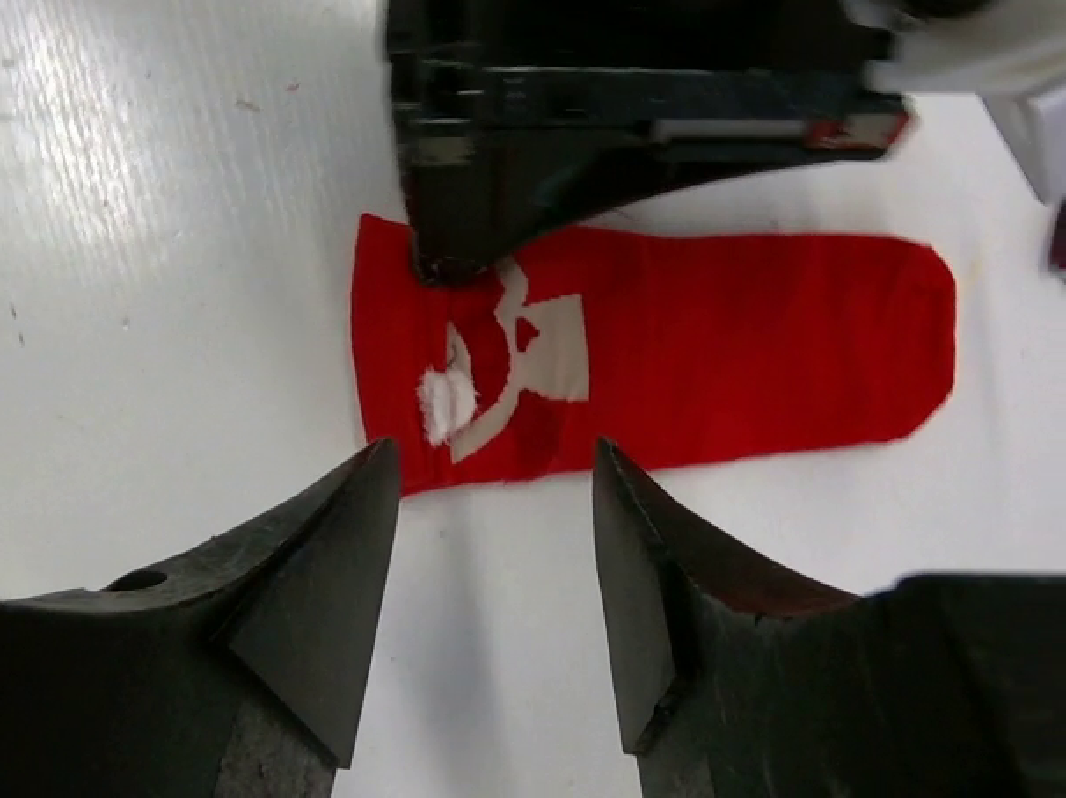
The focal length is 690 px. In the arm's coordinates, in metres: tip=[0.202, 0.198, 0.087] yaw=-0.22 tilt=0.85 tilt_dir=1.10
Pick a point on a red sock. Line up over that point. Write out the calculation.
Red sock: pixel (720, 348)
Spot straight below the gripper: (440, 417)
Error right in the image ≈ 0.101 m
Error up in the image ≈ 0.022 m
Image right, in the arm's axes = (cos(yaw), sin(yaw)) = (cos(-0.22), sin(-0.22)) = (0.976, -0.218)
Image up, in the arm's axes = (-sin(yaw), cos(yaw)) = (0.218, 0.976)
Move = error right × image right + error up × image up = 0.101 × (0.976, -0.218) + 0.022 × (0.218, 0.976) = (0.103, -0.001) m
Goal = tip + move = (0.202, 0.198) + (0.103, -0.001) = (0.305, 0.197) m
Length of the move = √(0.103² + (-0.001)²) = 0.103 m
Lined up before moving (within 0.02 m)? 0.103 ≥ 0.02, so no
